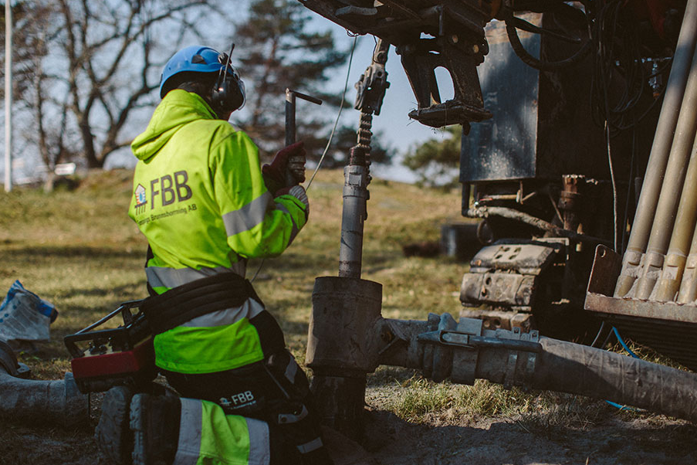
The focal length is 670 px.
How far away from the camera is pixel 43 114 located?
22.9 meters

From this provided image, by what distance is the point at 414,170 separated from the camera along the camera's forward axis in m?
24.9

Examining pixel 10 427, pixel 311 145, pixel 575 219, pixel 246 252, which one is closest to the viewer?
pixel 246 252

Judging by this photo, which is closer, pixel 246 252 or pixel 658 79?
pixel 246 252

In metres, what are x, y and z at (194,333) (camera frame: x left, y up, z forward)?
(0.67, -0.44, 2.91)

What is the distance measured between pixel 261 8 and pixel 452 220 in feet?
49.6

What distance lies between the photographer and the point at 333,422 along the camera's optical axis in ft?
11.1

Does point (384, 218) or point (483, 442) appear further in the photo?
point (384, 218)

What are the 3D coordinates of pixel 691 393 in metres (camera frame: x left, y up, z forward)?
(-1.64, -0.77, 3.24)

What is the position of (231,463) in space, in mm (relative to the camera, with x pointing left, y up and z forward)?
(505, -1001, 2907)

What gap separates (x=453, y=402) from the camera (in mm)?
4113

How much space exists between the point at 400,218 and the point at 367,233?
2.00 meters

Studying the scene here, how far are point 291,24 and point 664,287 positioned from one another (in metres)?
25.1

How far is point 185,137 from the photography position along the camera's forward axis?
2985 mm

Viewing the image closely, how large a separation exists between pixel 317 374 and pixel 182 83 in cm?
161

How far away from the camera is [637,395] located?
3.25 meters

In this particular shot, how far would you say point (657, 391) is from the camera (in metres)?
3.24

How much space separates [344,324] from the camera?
335 cm

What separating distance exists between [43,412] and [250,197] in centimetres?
175

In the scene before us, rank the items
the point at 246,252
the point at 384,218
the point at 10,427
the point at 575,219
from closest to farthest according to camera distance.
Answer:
the point at 246,252, the point at 10,427, the point at 575,219, the point at 384,218

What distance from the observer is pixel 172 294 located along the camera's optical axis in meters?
2.94

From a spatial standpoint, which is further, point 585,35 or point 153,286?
point 585,35

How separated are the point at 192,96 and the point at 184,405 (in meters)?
1.43
